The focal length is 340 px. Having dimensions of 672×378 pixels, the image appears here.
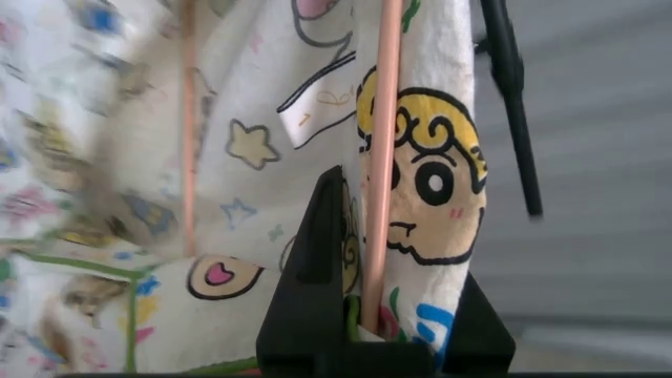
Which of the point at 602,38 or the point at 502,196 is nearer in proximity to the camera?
the point at 602,38

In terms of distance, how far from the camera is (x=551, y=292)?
1.314m

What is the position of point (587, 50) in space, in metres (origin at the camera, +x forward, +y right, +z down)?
(0.854, 0.657, -0.352)

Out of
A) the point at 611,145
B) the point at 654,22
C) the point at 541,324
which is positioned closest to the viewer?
the point at 654,22

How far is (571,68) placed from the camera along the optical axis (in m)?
0.889

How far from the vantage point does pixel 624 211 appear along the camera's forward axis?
3.508 ft

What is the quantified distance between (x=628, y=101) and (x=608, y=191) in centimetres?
30.2

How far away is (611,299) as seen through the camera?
49.09 inches

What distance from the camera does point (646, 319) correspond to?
1.128m

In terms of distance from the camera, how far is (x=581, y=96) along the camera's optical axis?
3.019 ft

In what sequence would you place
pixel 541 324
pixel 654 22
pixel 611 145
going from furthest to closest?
pixel 541 324, pixel 611 145, pixel 654 22

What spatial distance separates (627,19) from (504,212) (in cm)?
65.1

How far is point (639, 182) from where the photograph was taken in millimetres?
1006

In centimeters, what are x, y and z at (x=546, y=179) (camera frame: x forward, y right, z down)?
(109.0, 70.0, -3.0)

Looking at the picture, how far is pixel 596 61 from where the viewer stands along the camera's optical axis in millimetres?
861

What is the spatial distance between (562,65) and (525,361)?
940 mm

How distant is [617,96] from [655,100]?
3.43 inches

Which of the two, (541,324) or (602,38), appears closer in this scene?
(602,38)

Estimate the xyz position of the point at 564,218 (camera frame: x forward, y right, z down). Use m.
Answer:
(1.156, 0.806, 0.106)

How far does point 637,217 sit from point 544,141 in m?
0.408

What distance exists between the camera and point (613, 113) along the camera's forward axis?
3.026 ft

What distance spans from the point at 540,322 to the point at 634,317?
0.290 meters

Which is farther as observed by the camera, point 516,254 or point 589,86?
point 516,254
